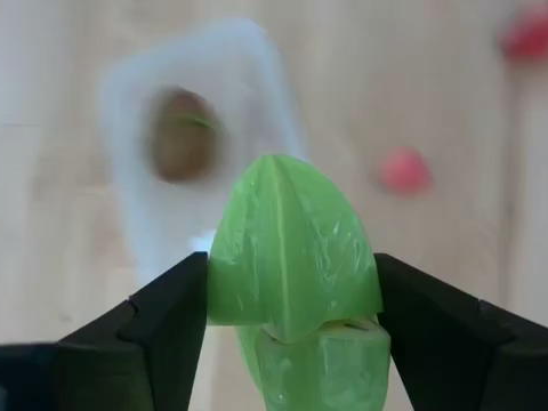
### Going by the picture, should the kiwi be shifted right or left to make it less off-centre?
right

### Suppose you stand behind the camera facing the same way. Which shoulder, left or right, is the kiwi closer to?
left

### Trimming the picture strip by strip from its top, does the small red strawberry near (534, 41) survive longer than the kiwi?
no

